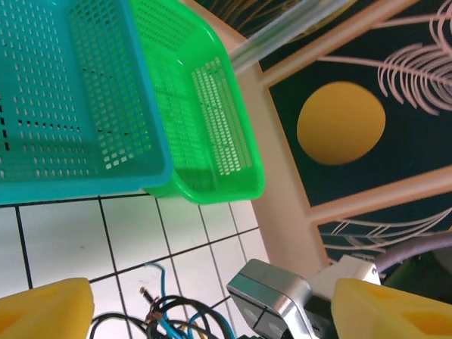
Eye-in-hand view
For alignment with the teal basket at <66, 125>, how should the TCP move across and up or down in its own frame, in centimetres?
left: 18.8, down: 3.2
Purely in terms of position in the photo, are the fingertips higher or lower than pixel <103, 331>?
higher
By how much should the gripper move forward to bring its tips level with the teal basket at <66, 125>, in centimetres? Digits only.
31.1
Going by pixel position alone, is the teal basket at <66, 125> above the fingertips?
yes
